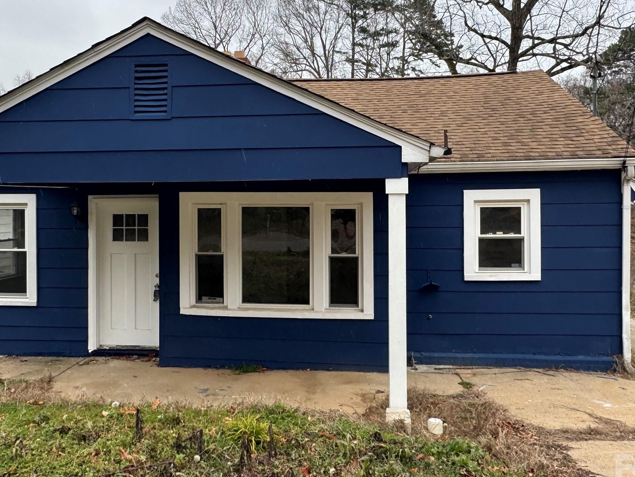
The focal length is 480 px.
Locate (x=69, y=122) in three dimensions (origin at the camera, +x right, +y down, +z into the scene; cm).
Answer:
(-244, -114, 465)

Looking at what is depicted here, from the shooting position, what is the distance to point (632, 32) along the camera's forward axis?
16.6 meters

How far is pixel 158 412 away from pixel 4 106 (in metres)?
3.34

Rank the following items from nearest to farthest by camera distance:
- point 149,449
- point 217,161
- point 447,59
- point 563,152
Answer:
point 149,449, point 217,161, point 563,152, point 447,59

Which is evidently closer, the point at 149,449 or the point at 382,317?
the point at 149,449

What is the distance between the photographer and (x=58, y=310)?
6.83 metres

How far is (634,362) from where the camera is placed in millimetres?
6449

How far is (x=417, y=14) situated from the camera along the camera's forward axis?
1903cm

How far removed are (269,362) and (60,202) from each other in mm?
3660

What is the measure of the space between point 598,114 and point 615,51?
97.6 inches

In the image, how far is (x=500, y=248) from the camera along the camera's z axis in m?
6.49

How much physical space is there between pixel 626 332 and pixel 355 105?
5.10m

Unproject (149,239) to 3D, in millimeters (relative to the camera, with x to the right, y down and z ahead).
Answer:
(-2353, -3, 6794)

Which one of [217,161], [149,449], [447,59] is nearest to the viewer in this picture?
[149,449]

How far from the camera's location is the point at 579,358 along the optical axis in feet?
20.9

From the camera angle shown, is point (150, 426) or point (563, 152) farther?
point (563, 152)

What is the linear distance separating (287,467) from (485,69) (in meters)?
18.2

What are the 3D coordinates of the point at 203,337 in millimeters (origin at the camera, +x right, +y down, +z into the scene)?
(-1480, 1272, 6392)

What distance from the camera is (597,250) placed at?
630 centimetres

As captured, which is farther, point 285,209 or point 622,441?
point 285,209

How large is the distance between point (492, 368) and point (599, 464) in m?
2.46

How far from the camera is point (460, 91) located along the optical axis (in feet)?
28.3

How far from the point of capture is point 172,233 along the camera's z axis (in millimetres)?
6287
